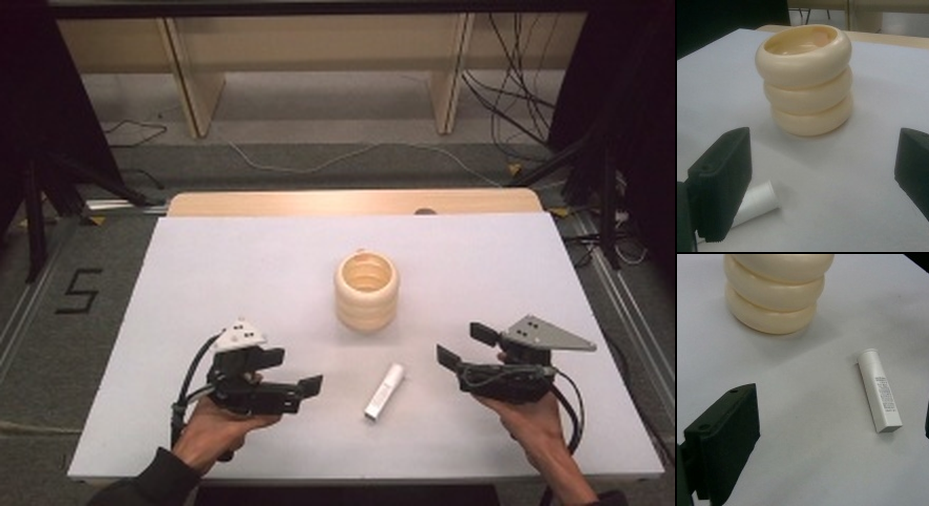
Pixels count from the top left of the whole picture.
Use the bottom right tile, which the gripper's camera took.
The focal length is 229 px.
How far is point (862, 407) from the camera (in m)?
0.238
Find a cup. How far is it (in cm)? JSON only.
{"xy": [776, 291], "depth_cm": 20.7}
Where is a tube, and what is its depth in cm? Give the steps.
Pixel: (879, 388)
Edge pixels: (863, 350), (890, 432)
Size in the image = sqrt((890 - 863)^2 + (432 - 350)^2) = 86 px
Real size: about 9.2 cm
Distance = focal length * real size / size in the image = 229 * 9.2 / 86 = 24.5 cm
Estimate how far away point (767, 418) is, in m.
0.201
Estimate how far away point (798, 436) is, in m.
0.200
